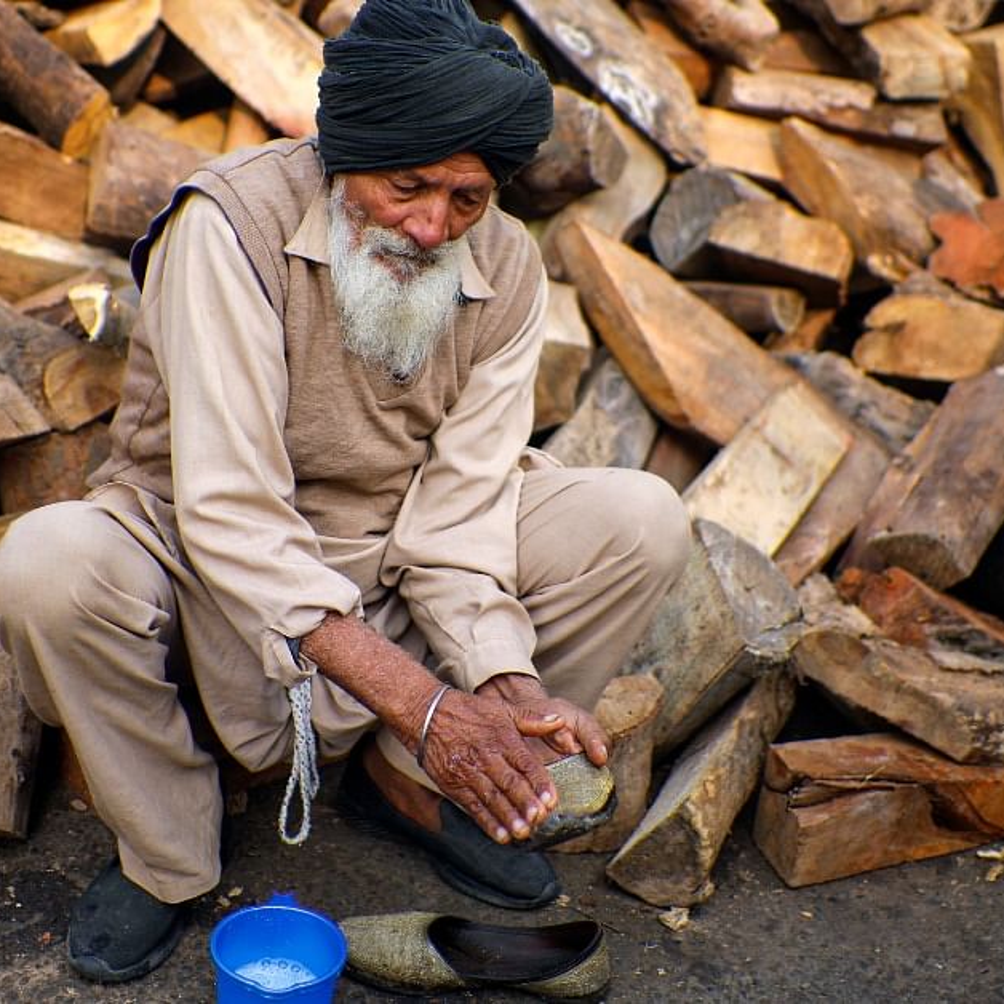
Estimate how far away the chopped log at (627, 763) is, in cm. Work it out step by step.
Edge pixels: (644, 673), (594, 853)
True span ~ 38.9 cm
Span in pixels = sqrt((644 - 594)**2 + (853 - 673)**2) = 187 px
Focal length ~ 1440 px
Distance = focal length * true span / span in pixels = 1440 * 38.9 / 187 = 299.6 cm
